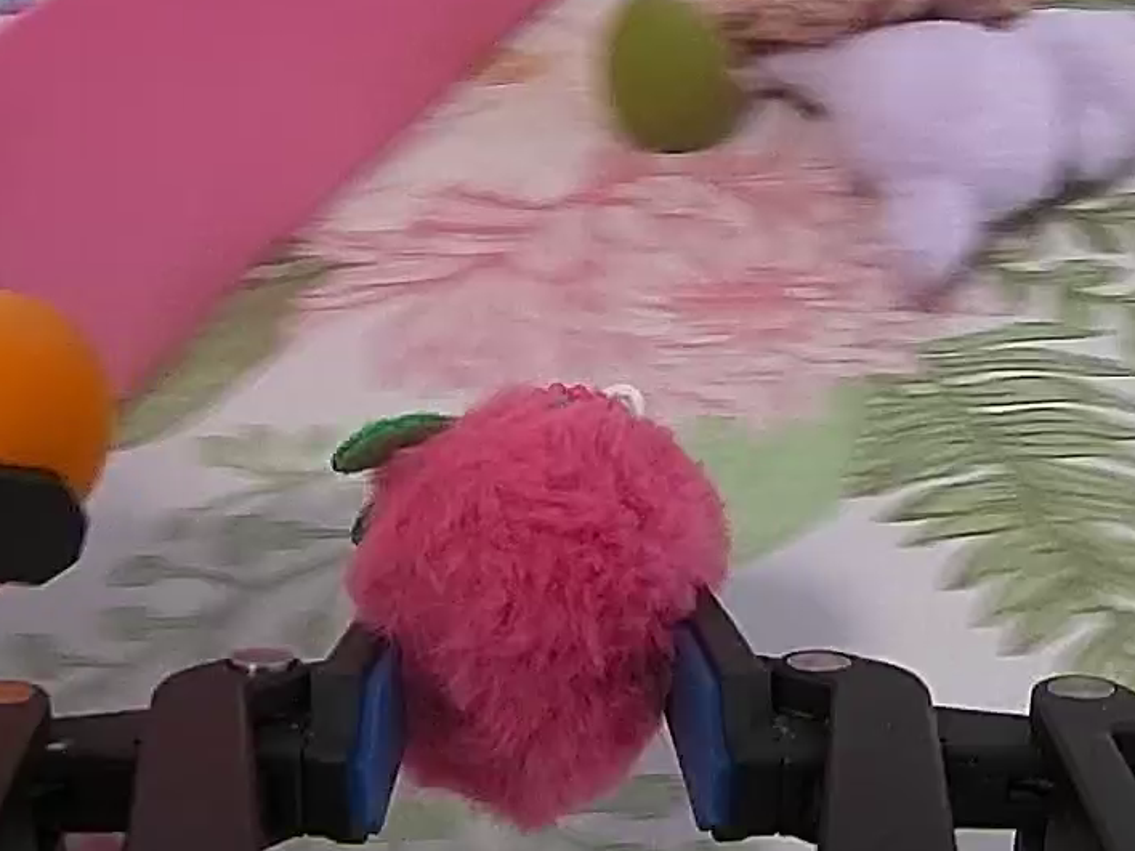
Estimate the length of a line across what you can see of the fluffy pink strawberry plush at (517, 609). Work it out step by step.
Real span ≈ 3.6 cm
Edges: (393, 642), (727, 555)
Span in pixels = sqrt((727 - 393)^2 + (642 - 555)^2) = 345 px
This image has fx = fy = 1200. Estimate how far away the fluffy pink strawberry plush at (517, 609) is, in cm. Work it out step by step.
Depth = focal length * real span / span in pixels = 1200 * 3.6 / 345 = 12.5 cm
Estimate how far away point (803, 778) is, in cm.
9.4
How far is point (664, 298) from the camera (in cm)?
30.1
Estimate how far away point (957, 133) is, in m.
0.28
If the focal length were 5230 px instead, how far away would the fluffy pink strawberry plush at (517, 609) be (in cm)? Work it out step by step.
Depth = focal length * real span / span in pixels = 5230 * 3.6 / 345 = 54.6 cm
